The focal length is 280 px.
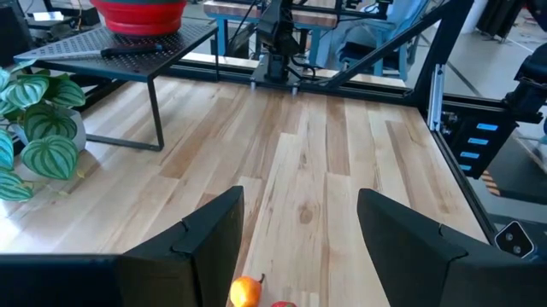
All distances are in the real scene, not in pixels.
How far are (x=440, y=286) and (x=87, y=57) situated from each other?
53.8 cm

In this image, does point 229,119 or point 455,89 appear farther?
point 455,89

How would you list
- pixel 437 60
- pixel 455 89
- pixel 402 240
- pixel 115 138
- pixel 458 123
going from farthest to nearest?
pixel 455 89 > pixel 458 123 > pixel 437 60 > pixel 115 138 > pixel 402 240

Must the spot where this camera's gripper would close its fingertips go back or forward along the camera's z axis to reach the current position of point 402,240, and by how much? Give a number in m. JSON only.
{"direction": "back", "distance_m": 0.035}

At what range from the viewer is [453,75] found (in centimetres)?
355.5

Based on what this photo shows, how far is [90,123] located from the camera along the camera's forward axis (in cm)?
53.6

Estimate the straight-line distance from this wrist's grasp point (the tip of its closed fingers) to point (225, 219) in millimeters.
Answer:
37

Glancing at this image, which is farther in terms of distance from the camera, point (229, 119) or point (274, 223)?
point (229, 119)

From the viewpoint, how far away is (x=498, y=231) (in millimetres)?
374

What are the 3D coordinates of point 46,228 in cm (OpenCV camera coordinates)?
(-28.6, 9.0, 34.2)

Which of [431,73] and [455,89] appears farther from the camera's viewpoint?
[455,89]

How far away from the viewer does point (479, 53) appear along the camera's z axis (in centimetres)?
446.2

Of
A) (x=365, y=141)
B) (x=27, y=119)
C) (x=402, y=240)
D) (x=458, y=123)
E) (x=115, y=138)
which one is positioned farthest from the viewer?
(x=458, y=123)

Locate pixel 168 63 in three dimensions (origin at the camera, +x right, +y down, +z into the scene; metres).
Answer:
(-0.176, -0.153, 0.455)

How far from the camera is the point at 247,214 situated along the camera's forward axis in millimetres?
386

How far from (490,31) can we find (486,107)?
20.300 feet

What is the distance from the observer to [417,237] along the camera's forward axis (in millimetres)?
68

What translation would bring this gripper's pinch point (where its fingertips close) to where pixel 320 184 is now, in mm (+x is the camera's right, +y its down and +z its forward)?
(62, 27, 337)

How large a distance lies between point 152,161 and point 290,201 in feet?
0.783

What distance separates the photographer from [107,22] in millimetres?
516

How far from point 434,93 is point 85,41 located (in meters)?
0.716

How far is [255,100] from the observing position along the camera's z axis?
2.195ft

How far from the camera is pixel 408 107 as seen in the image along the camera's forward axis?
70.2cm

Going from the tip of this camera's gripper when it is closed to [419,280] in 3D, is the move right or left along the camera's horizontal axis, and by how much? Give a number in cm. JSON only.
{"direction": "right", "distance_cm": 2.6}

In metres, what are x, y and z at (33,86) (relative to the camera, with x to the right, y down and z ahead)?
(-0.323, -0.093, 0.367)

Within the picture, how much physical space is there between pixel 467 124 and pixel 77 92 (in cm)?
82.1

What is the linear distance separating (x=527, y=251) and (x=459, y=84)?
3.677 m
